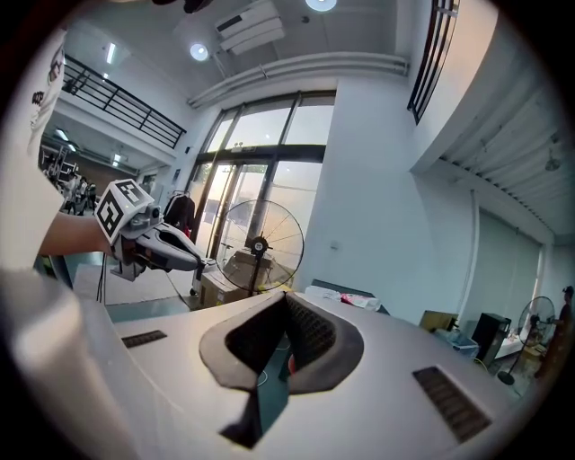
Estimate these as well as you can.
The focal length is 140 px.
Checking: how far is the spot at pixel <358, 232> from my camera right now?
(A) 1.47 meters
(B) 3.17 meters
A
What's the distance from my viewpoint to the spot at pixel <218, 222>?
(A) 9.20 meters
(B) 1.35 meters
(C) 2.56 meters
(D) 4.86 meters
C
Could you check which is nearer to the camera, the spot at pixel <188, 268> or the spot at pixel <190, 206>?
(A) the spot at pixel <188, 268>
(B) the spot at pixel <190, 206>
A
